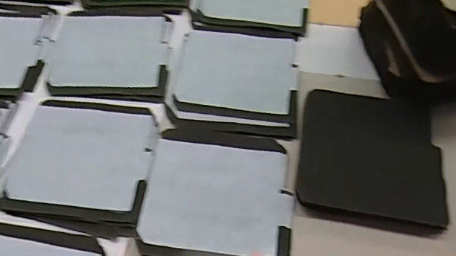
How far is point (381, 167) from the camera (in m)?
0.413
